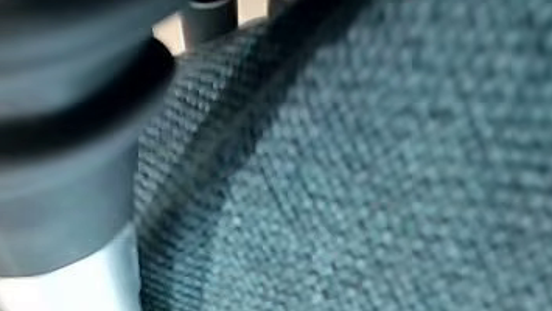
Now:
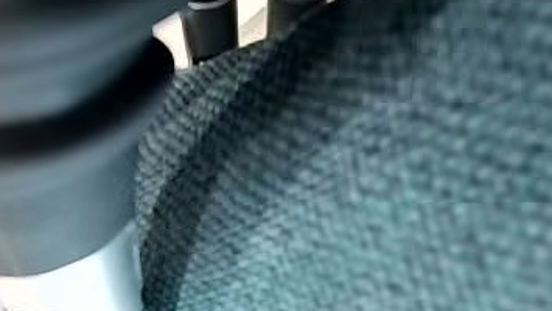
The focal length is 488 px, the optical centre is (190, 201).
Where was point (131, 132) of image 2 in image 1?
on the gripper
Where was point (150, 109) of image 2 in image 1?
on the gripper
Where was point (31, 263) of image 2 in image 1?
on the gripper
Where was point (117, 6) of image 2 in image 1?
on the gripper
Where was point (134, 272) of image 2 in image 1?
on the gripper
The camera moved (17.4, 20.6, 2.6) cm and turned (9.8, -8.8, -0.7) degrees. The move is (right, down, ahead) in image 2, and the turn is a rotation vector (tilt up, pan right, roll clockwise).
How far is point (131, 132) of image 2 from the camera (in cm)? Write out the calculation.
Match in image 1: it moves with the camera, so can't triangulate
Estimated depth ≈ 6.2 cm
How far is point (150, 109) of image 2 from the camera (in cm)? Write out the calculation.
Match in image 1: it moves with the camera, so can't triangulate
Estimated depth ≈ 6.3 cm
